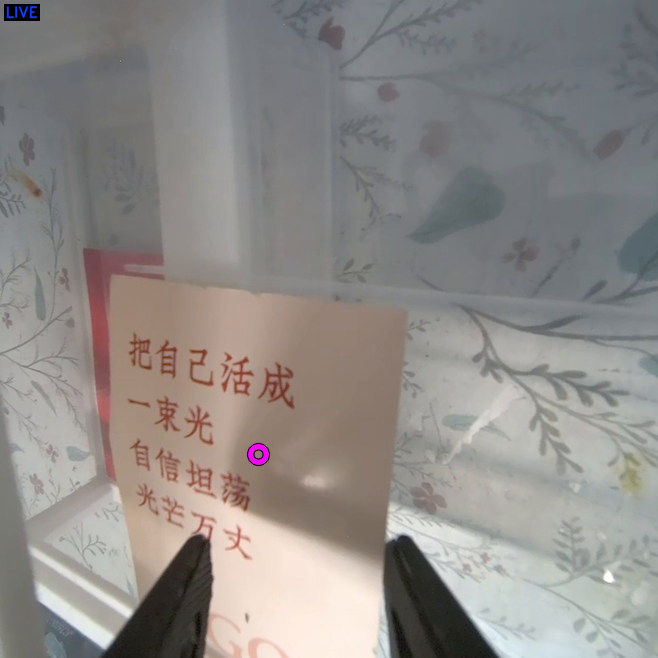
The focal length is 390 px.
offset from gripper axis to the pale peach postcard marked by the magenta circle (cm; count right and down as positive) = (-1.3, -1.6)
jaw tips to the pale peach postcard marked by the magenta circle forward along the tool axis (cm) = 1.7
